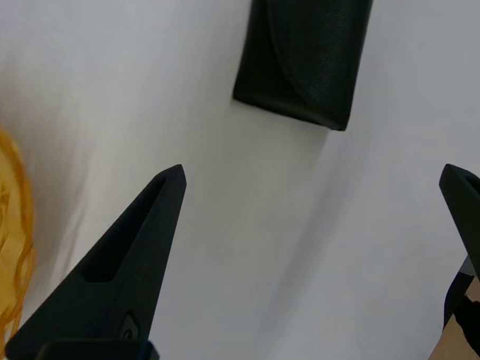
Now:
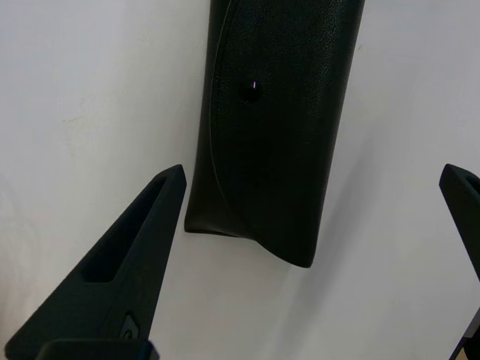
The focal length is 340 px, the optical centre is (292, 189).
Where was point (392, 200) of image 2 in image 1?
[414, 95]
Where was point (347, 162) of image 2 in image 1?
[375, 53]
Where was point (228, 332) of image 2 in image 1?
[263, 212]
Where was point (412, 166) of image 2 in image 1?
[432, 63]
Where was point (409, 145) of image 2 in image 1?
[430, 42]
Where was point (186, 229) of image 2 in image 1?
[234, 98]
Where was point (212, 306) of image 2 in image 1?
[250, 183]
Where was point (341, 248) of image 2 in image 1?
[367, 138]
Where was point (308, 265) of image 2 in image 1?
[343, 129]
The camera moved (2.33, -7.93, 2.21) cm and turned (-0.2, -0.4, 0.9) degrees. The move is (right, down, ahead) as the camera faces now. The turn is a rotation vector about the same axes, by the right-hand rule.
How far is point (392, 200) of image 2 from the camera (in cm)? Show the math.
Same point in image 1: (414, 95)
Lens distortion: small
With the camera's turn undone = (414, 95) rotated by (0.2, 0.4, -0.9) degrees = (415, 92)
Shift in y = 92 - 200 = -108 px
Pixels from centre = 92 - 189 = -97 px
Depth = (focal length * move down - pixels from centre * move ahead) / shift = (340 * (-7.93) - (-97) * 2.21) / (-108) = (-2696.2 - (-214.37)) / (-108) = -2481.83 / (-108) = 23.0 cm
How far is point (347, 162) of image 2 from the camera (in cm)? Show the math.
Same point in image 1: (375, 53)
Lens distortion: small
With the camera's turn undone = (375, 53) rotated by (0.2, 0.4, -0.9) degrees = (375, 50)
Shift in y = 50 - 162 = -112 px
Pixels from centre = 50 - 189 = -139 px
Depth = (focal length * move down - pixels from centre * move ahead) / shift = (340 * (-7.93) - (-139) * 2.21) / (-112) = (-2696.2 - (-307.19)) / (-112) = -2389.01 / (-112) = 21.3 cm
